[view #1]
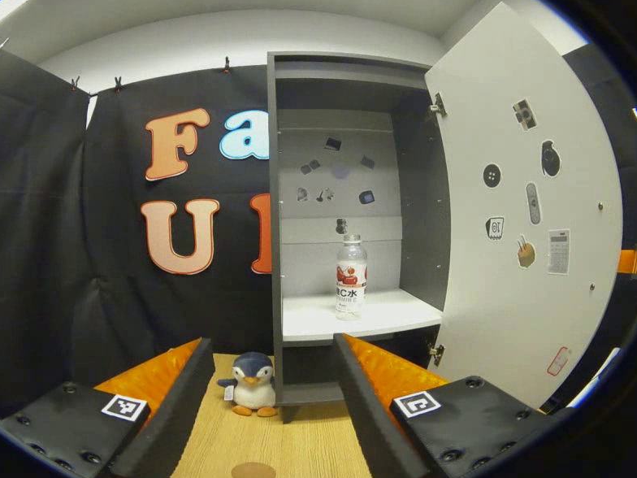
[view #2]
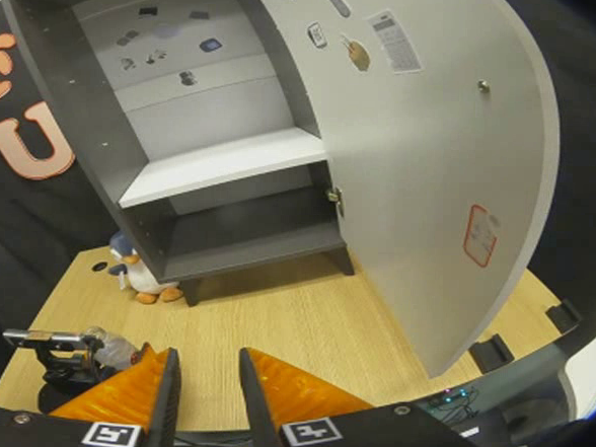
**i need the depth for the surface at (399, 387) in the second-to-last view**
0.094 meters

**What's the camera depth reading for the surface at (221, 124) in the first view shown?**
0.892 meters

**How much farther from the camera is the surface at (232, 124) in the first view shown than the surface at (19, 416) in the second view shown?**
0.858 meters

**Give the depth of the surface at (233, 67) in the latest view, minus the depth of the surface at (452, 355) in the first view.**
0.223 meters

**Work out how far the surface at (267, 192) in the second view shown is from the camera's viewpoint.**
0.907 meters

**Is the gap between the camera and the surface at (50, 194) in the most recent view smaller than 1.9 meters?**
Yes

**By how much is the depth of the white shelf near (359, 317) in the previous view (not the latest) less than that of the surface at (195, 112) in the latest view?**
0.169 meters

